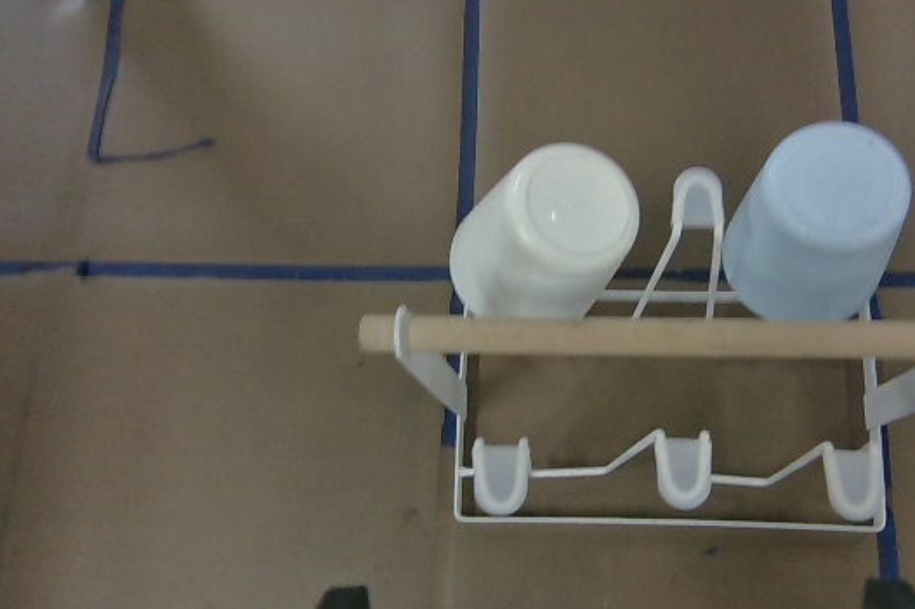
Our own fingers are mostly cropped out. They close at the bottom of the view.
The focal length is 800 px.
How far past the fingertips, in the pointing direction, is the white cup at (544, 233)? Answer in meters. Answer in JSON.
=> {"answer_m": 0.160}
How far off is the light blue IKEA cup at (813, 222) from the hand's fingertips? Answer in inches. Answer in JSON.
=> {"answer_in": 8.7}
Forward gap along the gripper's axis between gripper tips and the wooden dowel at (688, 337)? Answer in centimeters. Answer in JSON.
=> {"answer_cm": 12.7}
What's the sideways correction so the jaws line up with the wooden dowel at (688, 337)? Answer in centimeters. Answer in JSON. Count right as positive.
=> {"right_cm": 3.6}
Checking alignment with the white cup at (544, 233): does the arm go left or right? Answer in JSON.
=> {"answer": "left"}
